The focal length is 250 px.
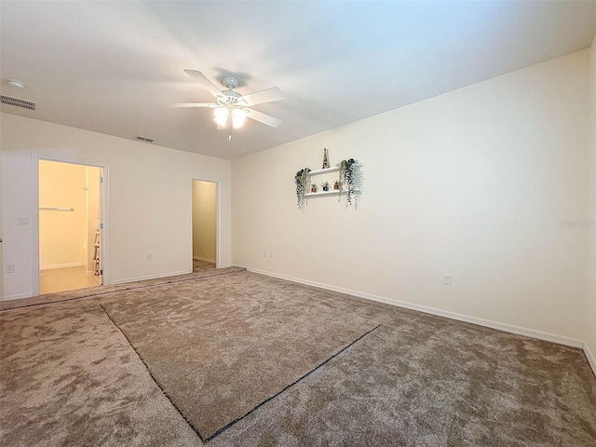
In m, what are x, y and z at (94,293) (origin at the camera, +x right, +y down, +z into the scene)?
(-3.16, 1.09, 3.82)

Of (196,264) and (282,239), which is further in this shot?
(196,264)

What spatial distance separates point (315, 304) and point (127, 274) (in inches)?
143

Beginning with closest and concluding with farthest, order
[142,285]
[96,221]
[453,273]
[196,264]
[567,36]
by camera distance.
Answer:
[567,36] < [453,273] < [142,285] < [96,221] < [196,264]

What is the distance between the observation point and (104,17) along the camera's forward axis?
6.09 feet

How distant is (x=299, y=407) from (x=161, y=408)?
2.76 ft

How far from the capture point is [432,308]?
121 inches

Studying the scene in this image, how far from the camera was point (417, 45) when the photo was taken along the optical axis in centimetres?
216

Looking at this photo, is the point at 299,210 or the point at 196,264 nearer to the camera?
the point at 299,210

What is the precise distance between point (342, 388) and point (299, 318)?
49.1 inches

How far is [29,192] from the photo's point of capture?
369cm

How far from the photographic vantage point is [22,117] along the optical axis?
143 inches

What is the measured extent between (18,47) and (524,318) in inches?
213

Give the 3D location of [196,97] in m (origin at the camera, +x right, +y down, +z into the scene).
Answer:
(-1.25, -1.56, 3.04)

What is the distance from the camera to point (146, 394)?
5.33ft

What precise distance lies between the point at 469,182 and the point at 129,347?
387cm

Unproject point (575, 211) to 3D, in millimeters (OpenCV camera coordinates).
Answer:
(2565, -108, 2281)

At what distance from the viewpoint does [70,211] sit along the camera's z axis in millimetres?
6117

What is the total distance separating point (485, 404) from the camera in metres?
1.57

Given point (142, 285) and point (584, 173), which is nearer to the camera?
point (584, 173)

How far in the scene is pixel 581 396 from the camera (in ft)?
5.41

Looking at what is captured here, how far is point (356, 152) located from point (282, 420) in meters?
3.42

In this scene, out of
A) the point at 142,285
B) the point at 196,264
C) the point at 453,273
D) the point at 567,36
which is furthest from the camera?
the point at 196,264
